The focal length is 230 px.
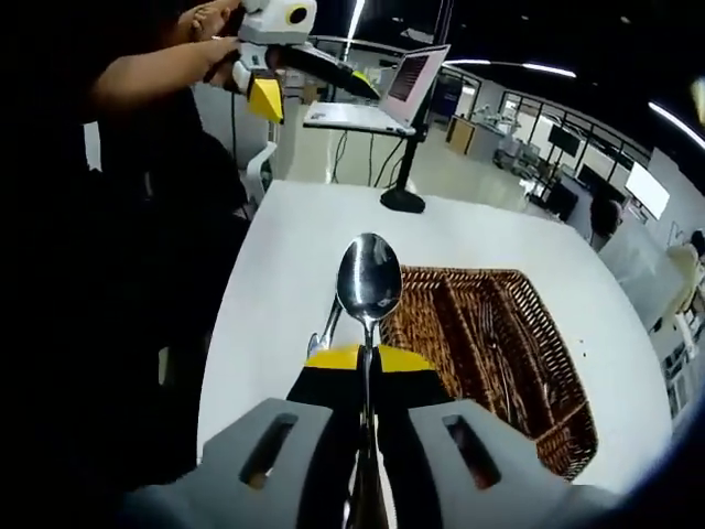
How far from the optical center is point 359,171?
9.109ft

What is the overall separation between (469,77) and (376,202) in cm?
648.6

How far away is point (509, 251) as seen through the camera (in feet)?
1.512

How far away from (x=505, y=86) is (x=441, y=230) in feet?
21.893

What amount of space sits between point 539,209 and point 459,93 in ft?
12.368

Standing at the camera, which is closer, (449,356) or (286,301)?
(449,356)

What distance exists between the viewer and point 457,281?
0.317 meters

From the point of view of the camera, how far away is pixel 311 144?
3299 millimetres

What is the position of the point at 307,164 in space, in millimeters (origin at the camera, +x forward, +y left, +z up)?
(2655, 695, 977)

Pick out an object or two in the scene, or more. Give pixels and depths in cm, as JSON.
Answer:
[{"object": "shiny bowl", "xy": [369, 278], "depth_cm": 15.0}, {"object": "laptop", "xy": [407, 85], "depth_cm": 53.8}]

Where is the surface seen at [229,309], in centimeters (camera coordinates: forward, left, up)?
(24.8, 17.0, -8.0)

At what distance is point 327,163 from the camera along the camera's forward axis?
9.136 ft

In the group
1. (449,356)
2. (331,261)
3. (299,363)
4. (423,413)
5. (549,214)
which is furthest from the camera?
(549,214)

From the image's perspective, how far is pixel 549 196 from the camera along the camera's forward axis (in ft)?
11.077

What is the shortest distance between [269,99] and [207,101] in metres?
1.040

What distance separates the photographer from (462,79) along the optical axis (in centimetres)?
458.7

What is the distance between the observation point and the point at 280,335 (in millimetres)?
239

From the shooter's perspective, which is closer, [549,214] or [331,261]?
[331,261]
